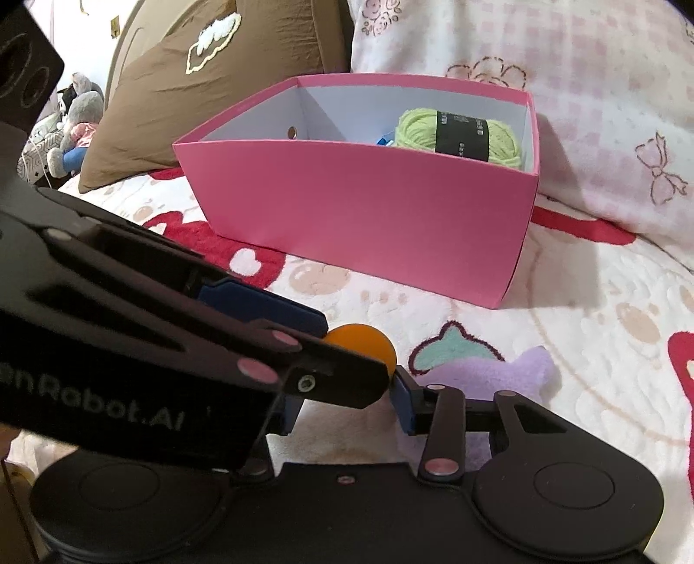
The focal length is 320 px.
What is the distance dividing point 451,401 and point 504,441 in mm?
26

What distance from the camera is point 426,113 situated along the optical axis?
0.23m

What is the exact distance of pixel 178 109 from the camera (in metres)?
0.41

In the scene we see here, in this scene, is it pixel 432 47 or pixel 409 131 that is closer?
pixel 409 131

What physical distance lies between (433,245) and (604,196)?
0.23m

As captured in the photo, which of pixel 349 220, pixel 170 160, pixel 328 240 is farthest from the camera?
pixel 170 160

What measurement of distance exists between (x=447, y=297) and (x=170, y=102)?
531 mm

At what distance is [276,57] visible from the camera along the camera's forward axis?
0.34 m

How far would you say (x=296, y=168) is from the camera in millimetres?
195

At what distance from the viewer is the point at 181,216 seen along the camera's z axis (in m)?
0.35

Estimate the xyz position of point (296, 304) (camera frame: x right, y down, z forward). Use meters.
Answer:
(-0.020, 0.001, 0.135)

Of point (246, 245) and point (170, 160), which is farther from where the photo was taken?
point (170, 160)

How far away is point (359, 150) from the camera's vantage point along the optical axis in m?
0.16

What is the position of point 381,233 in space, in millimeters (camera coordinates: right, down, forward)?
(24, -44, 207)

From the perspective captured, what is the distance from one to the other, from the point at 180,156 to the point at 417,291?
0.23 meters

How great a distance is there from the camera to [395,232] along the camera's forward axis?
201mm

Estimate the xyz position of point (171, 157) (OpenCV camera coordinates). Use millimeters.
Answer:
(-292, -242, 451)

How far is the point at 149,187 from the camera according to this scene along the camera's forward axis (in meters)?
0.44

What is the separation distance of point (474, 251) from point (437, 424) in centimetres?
13.2

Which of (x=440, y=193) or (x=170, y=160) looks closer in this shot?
(x=440, y=193)

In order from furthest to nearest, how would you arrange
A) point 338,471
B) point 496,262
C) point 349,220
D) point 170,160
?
point 170,160 > point 349,220 > point 496,262 > point 338,471

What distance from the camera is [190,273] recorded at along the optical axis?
11.3cm

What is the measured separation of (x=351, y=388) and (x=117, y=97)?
811mm
